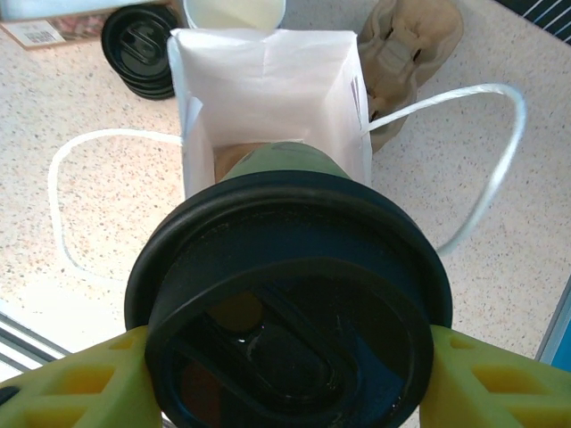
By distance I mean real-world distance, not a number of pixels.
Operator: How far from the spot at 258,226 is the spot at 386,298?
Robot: ~31 millimetres.
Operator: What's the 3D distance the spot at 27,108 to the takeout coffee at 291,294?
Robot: ~522 millimetres.
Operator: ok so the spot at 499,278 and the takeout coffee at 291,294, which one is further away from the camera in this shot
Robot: The spot at 499,278.
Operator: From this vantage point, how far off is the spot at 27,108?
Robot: ~445 millimetres.
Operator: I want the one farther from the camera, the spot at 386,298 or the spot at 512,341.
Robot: The spot at 512,341.
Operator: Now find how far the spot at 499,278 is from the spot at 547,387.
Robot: ~483 millimetres.
